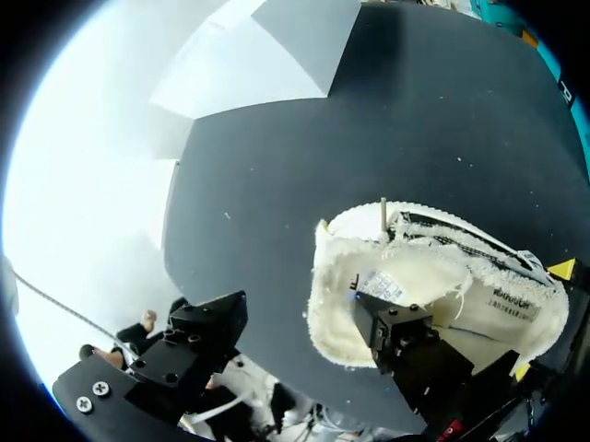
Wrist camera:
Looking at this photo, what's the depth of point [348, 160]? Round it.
Along the camera's viewing axis, point [348, 160] is 7 in out.

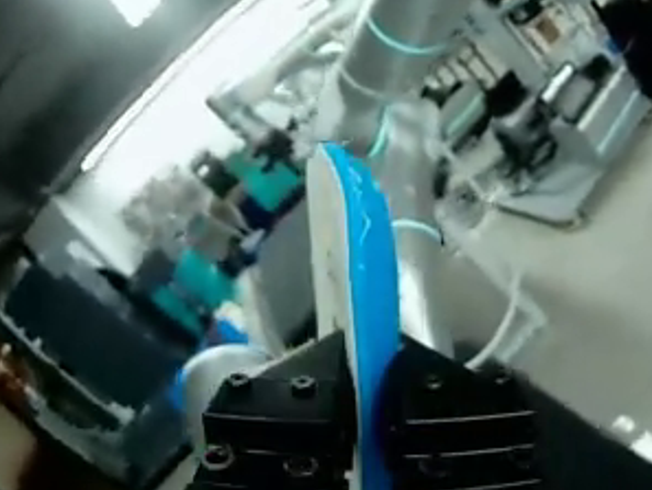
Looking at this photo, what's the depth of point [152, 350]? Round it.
Along the camera's viewing axis, point [152, 350] is 68 in out.

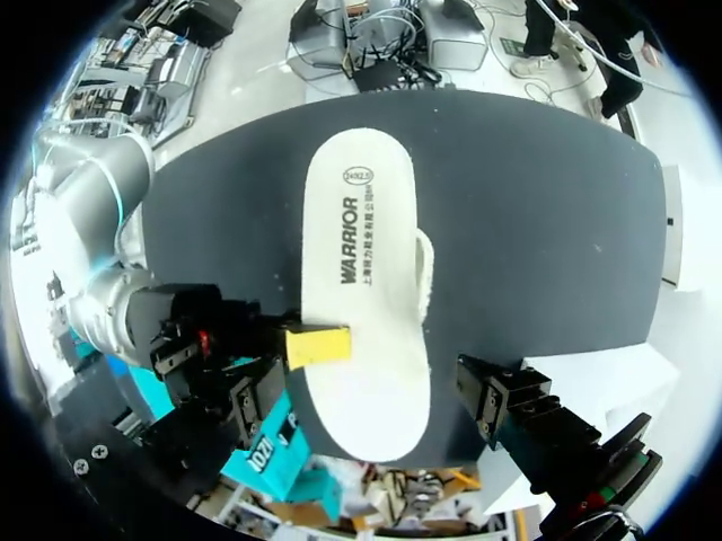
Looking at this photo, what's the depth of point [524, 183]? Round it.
Along the camera's viewing axis, point [524, 183] is 9 in out.

